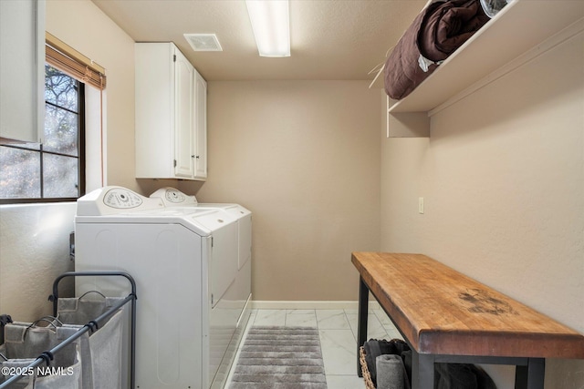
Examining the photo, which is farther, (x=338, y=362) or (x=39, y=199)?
(x=338, y=362)

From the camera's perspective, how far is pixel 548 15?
0.82m

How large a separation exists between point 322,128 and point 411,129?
1.28 m

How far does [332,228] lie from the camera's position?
3.02 m

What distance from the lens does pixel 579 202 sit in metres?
0.86

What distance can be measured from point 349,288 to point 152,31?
2.93 m

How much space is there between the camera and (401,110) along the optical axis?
180 cm

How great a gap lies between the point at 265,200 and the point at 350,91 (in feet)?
4.85

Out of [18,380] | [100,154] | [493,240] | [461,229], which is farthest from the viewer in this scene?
[100,154]

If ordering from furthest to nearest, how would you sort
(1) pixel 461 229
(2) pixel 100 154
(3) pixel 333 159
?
(3) pixel 333 159 → (2) pixel 100 154 → (1) pixel 461 229

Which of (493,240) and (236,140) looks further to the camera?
(236,140)

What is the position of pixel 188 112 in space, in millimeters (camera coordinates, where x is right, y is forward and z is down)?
(-919, 2486, -729)

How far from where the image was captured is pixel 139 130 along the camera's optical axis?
2244mm

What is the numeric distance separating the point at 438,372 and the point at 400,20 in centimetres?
211

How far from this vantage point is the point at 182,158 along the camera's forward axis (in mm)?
2393

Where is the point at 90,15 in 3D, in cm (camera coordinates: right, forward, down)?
(-124, 173, -111)

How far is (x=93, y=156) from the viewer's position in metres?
1.88

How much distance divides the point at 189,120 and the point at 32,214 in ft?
4.57

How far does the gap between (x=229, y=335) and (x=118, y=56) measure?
2.13 m

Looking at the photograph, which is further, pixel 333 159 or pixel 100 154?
pixel 333 159

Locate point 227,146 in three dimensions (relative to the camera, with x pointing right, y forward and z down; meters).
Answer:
(-0.69, 3.02, -0.52)

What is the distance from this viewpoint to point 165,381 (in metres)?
1.53

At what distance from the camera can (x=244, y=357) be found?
7.04ft
